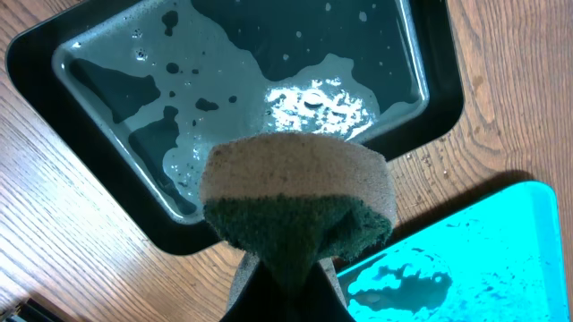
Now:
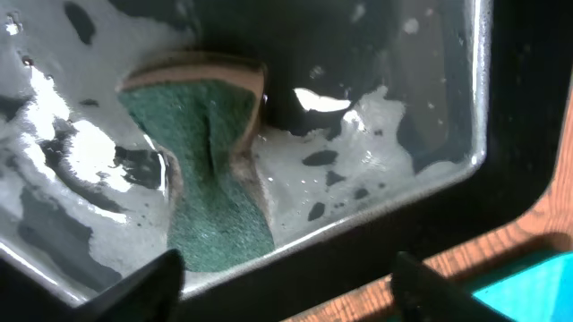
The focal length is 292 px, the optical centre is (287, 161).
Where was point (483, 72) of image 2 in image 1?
[413, 37]
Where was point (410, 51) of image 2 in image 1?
[360, 27]
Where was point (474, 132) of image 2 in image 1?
[418, 80]
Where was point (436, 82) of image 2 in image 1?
[382, 46]
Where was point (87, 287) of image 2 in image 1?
[170, 194]
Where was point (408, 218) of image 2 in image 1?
[379, 143]
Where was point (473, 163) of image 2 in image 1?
[422, 103]
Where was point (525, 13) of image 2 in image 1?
out of view
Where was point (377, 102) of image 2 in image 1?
[345, 61]
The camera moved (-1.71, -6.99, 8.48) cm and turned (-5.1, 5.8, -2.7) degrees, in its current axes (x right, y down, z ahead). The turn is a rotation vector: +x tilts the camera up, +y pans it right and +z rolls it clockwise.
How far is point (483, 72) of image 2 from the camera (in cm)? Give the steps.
In image 1: (413, 37)
Lens distortion: small
With the camera's turn undone = (413, 37) rotated by (5.1, -5.8, 2.7) degrees = (390, 16)
Parallax in x = 390 − 483 = -93 px
Pixels from centre = 390 − 287 = 103 px
Depth = (focal length × move right − pixels from centre × move ahead) / parallax = (292 × (-1.71) − 103 × 8.48) / (-93) = (-499.32 − 873.44) / (-93) = -1372.76 / (-93) = 14.8 cm
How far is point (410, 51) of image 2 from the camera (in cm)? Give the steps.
In image 1: (360, 27)
Lens distortion: small
With the camera's turn undone = (360, 27) rotated by (5.1, -5.8, 2.7) degrees = (339, 0)
Parallax in x = 339 − 410 = -71 px
Pixels from centre = 339 − 287 = 52 px
Depth = (focal length × move right − pixels from centre × move ahead) / parallax = (292 × (-1.71) − 52 × 8.48) / (-71) = (-499.32 − 440.96) / (-71) = -940.28 / (-71) = 13.2 cm
